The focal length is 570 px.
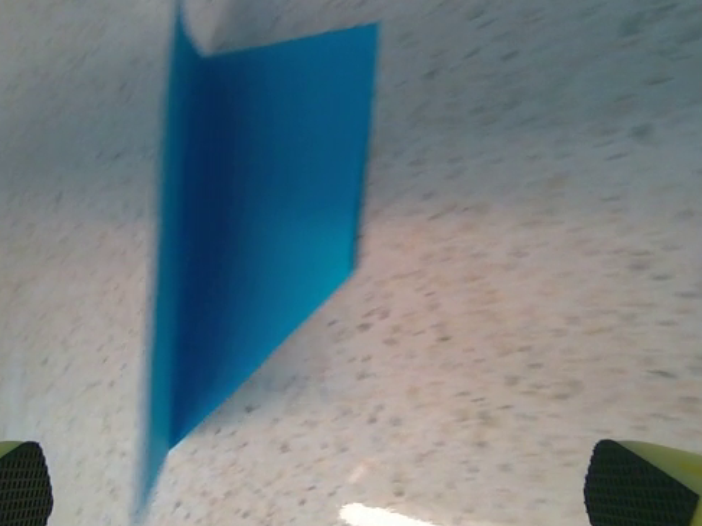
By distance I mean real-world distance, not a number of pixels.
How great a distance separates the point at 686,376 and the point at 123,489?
0.878ft

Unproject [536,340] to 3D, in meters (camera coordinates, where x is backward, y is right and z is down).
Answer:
(-0.181, 0.058, 0.024)

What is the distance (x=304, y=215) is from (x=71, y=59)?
216mm

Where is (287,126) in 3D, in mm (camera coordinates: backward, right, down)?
(-239, -27, -58)

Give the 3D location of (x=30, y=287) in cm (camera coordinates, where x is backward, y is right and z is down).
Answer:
(-35.6, -21.1, 1.6)

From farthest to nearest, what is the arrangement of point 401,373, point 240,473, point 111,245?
point 111,245 > point 240,473 > point 401,373

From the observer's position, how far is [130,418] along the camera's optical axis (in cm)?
29.3

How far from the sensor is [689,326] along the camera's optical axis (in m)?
0.16

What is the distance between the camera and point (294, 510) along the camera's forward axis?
0.23 metres

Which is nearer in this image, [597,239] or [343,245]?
[597,239]

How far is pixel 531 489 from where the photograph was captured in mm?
181

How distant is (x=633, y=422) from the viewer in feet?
0.55

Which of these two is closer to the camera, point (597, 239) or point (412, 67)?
point (597, 239)

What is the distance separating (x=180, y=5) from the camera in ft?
0.92

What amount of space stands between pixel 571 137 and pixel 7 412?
0.38 metres

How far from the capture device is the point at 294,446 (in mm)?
232

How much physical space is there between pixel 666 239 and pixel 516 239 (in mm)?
41

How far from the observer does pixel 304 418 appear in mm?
230

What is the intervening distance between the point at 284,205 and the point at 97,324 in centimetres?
15.0

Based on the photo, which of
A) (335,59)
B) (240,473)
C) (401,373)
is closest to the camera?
(401,373)

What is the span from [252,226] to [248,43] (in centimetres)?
8.4

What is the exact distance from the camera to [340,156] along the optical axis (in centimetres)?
22.4

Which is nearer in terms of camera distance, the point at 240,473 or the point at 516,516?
the point at 516,516
